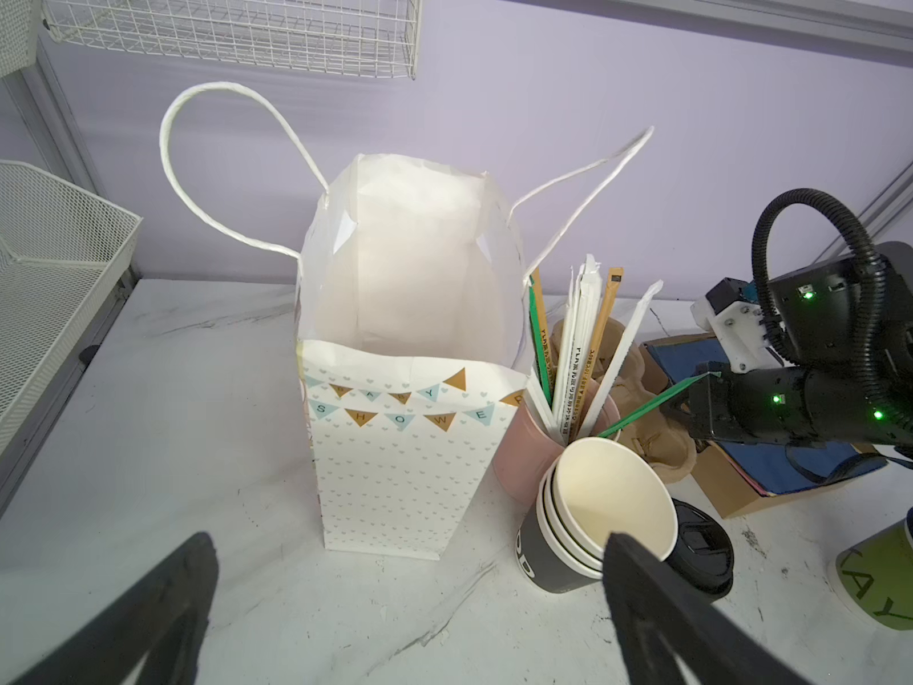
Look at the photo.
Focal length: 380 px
Is the gap between the fingertips and the white paper gift bag at pixel x=398, y=462 smaller than 30 cm? Answer in JSON.
Answer:
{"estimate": true}
